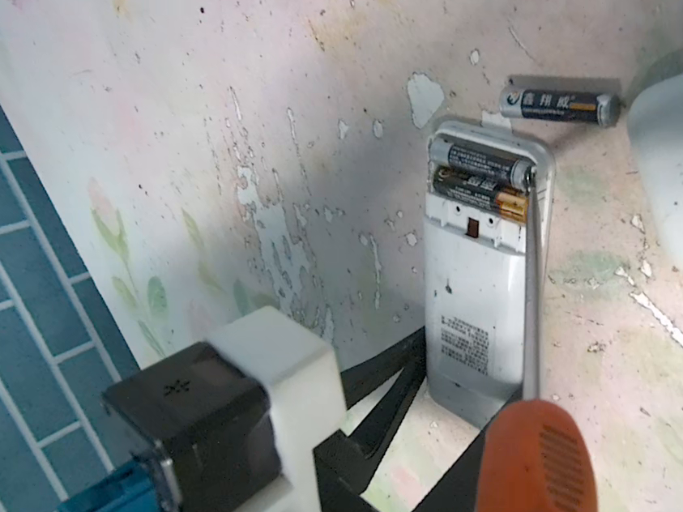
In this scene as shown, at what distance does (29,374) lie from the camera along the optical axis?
0.646 metres

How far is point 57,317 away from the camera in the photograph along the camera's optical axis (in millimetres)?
666

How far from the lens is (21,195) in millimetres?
674

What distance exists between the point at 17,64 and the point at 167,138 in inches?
8.36

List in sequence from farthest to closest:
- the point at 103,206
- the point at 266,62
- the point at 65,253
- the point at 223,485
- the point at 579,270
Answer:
the point at 65,253 → the point at 103,206 → the point at 266,62 → the point at 579,270 → the point at 223,485

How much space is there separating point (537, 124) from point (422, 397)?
0.163 m

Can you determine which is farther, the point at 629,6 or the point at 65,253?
the point at 65,253

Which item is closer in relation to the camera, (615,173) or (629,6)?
(629,6)

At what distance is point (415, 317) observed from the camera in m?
0.277

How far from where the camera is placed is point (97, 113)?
46.8 cm

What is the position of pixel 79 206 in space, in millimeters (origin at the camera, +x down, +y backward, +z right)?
(-40, -572, -210)

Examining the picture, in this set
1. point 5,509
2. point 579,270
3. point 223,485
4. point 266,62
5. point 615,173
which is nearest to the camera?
point 223,485

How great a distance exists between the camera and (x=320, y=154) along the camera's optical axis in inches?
11.38

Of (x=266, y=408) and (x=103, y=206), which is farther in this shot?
(x=103, y=206)

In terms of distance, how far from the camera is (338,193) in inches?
11.39

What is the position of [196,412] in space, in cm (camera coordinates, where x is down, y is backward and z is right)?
(3.4, -14.1, -3.0)

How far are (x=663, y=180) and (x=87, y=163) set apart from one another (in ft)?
1.549

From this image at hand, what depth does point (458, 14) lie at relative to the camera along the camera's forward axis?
19.7 cm

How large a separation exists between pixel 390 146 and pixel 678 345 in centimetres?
14.4

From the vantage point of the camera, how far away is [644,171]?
146mm

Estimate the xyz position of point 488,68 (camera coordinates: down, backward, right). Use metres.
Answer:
(-0.064, -0.195, 0.054)

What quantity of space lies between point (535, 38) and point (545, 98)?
0.020 meters

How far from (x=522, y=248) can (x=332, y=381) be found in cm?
8.2
